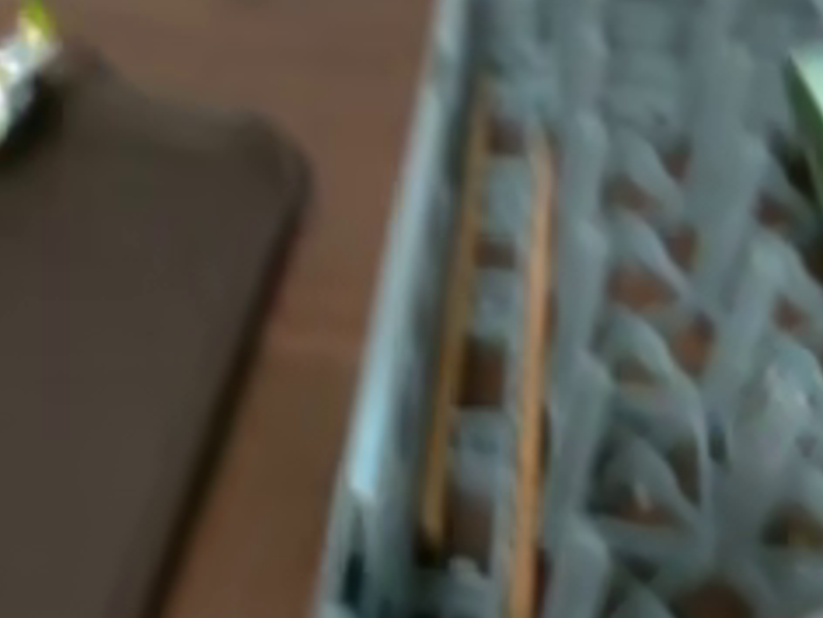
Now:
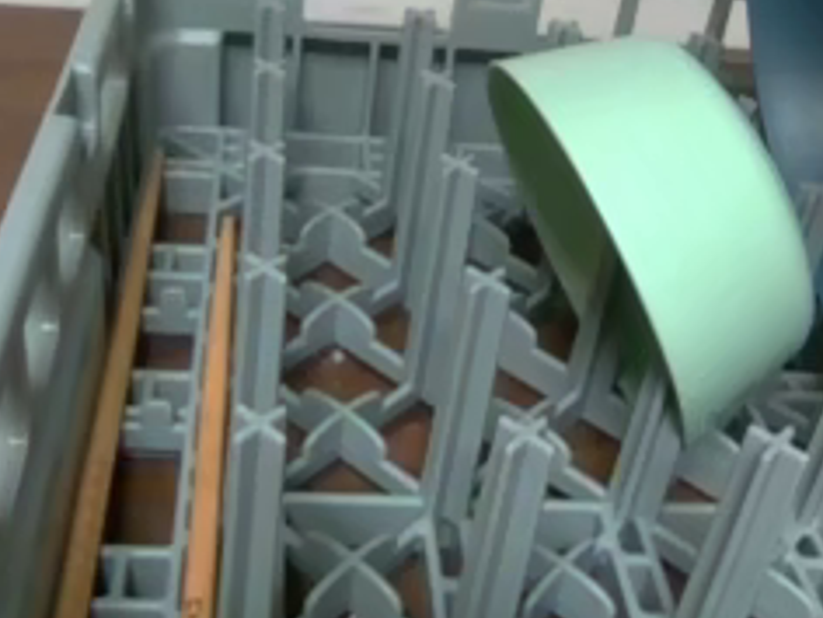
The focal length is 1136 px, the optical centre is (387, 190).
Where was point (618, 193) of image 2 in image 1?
out of view
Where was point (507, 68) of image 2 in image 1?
[798, 62]
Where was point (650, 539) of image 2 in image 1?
out of view
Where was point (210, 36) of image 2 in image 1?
out of view
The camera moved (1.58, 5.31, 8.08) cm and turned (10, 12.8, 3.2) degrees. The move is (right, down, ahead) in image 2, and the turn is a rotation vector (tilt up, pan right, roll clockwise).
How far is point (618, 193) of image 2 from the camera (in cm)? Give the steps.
Match in image 1: out of view, so can't triangulate
Depth by eye ≈ 26.9 cm
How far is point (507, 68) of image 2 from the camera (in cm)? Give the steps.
Match in image 1: (798, 62)
Lens distortion: small
With the camera's turn undone = (798, 62) rotated by (-10, -12.8, -3.2) degrees = (525, 248)
Disparity in y = 248 - 68 = 180 px
Pixels from centre = 248 - 190 = 58 px
Depth = (focal length × move down - pixels from centre × move ahead) / disparity = (1136 × 5.31 - 58 × 8.08) / 180 = (6032.16 - 468.64) / 180 = 5563.52 / 180 = 30.9 cm
